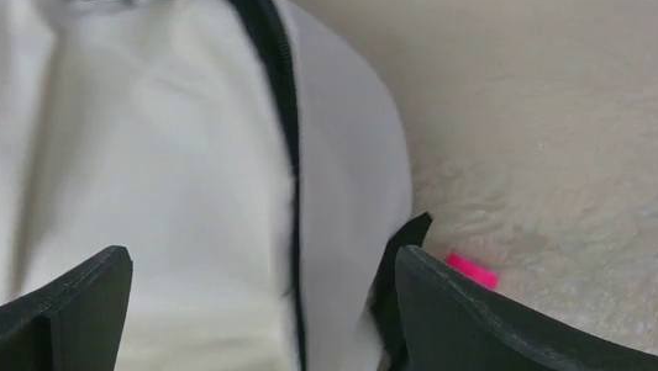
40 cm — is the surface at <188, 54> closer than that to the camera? yep
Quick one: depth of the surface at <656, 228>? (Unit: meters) Looks like 0.272 m.
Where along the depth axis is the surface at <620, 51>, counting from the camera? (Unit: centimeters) 28.3 cm, roughly.
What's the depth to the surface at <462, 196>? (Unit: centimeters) About 28.6 cm.
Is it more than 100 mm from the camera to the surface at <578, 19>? yep
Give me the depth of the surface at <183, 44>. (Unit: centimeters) About 25.5 cm.
